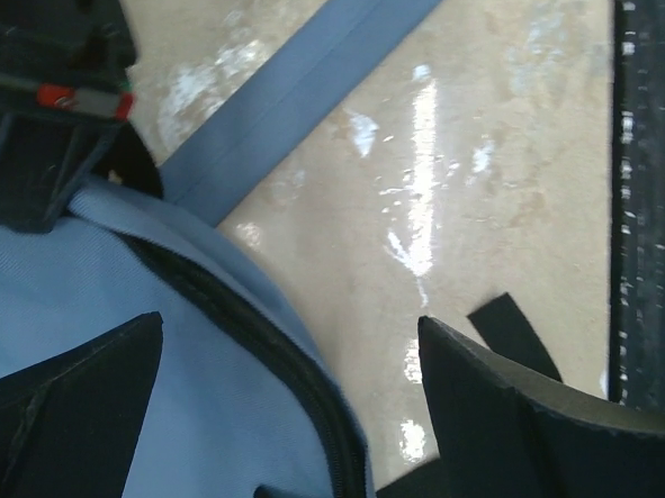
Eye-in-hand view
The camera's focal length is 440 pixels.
Relative to the end effector, the strap at (268, 116) falls on the left.
The along-axis distance from the fingertips to the strap at (268, 116) works out to 5.5in.
